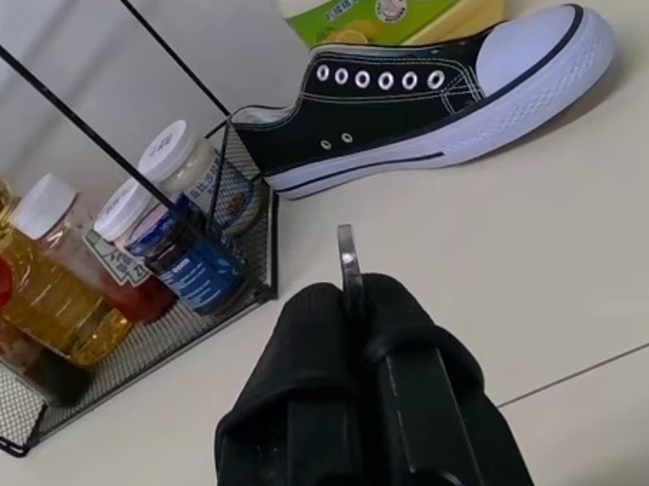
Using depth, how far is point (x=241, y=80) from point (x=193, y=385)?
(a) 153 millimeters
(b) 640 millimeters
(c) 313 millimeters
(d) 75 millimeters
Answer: (c)
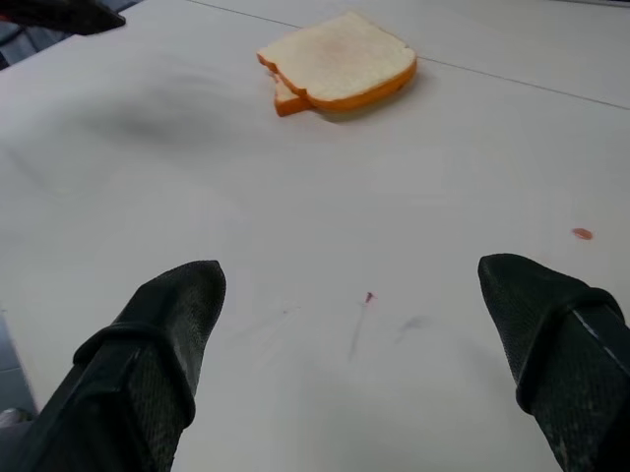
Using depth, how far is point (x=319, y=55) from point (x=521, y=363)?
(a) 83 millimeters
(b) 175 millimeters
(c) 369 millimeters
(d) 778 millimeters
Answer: (c)
